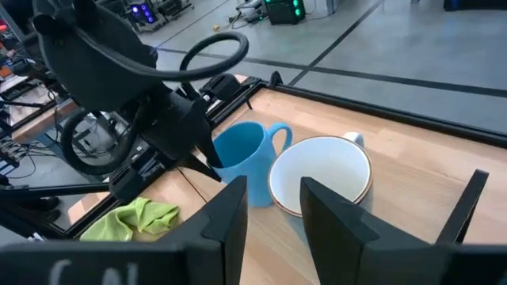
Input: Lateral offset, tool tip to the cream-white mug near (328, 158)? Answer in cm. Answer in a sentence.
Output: The side offset from the fingertips to the cream-white mug near (328, 158) works out to 5.9cm to the right.
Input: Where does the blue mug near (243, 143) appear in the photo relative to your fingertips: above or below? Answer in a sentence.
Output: The blue mug near (243, 143) appears above the fingertips in the photo.
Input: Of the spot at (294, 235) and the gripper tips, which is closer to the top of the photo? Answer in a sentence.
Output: The gripper tips are nearer the top of the photo than the spot at (294, 235).
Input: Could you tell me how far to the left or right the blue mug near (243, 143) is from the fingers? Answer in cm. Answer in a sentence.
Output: The lateral offset of the blue mug near (243, 143) from the gripper fingertips is 2.6cm to the left.
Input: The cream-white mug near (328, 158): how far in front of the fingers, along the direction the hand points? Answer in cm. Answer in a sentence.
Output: The forward offset of the cream-white mug near (328, 158) from the gripper's fingertips along the tool axis is 12.4cm.
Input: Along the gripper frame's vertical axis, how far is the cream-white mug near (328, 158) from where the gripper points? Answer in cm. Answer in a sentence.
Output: In the gripper's own frame, the vertical correction needed to align with the cream-white mug near (328, 158) is 4.4cm down.
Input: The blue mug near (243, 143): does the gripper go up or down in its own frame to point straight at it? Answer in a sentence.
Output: In gripper coordinates, pointing straight at the blue mug near (243, 143) requires the gripper to move down.
